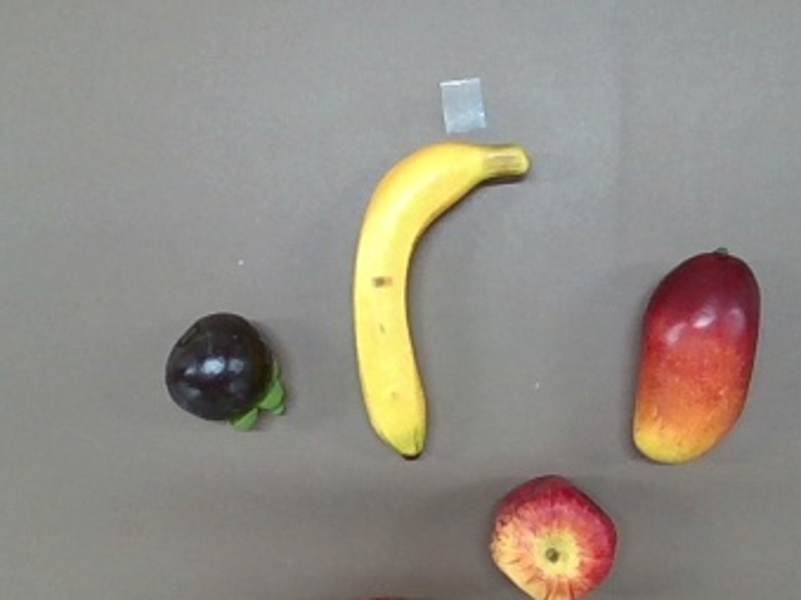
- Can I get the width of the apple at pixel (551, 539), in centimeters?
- ~7.1 cm
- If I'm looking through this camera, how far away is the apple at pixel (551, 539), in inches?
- ~19.8 in
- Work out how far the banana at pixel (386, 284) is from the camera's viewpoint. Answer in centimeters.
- ~51.8 cm
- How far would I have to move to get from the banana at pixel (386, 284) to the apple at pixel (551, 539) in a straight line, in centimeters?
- ~16.9 cm
